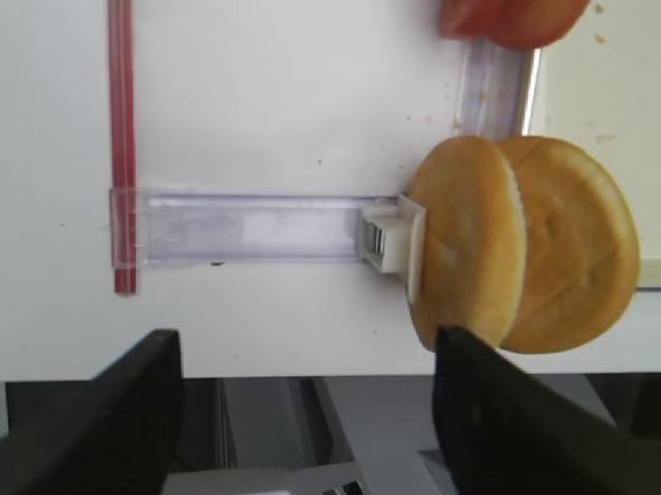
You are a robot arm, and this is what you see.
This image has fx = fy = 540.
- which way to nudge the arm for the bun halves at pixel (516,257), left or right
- Right.
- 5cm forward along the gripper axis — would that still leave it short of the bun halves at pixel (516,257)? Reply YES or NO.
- YES.
